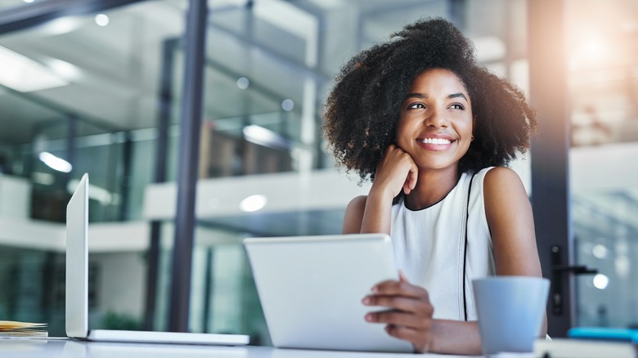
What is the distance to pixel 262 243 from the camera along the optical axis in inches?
41.7

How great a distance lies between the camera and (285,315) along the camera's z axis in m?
1.11

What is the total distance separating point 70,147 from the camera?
4.31 meters

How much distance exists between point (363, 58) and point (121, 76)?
276cm

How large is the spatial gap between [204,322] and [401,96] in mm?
2546

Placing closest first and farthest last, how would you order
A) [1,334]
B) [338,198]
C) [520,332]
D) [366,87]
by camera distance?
[520,332] → [1,334] → [366,87] → [338,198]

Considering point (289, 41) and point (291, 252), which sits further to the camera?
point (289, 41)

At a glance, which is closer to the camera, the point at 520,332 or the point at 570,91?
the point at 520,332

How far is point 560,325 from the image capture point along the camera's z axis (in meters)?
2.50

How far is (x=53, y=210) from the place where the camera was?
4.36 meters

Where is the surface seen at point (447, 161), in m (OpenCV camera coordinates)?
(0.30, -0.04, 1.66)

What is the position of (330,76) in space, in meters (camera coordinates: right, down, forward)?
(0.06, -0.54, 3.80)

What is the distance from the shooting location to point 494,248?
1502 millimetres

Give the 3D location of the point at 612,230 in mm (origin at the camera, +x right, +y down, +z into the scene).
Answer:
(1159, 202, 2836)

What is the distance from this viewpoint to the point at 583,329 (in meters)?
0.83

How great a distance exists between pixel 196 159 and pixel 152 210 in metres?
0.61

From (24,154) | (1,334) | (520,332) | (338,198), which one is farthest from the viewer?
(24,154)

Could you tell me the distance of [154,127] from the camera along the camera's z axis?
4.12 m

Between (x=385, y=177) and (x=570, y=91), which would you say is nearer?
(x=385, y=177)

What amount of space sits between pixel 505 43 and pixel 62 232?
113 inches

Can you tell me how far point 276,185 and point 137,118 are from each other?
0.96 metres

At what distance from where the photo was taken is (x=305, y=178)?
3.84 meters

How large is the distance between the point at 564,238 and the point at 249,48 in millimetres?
2182
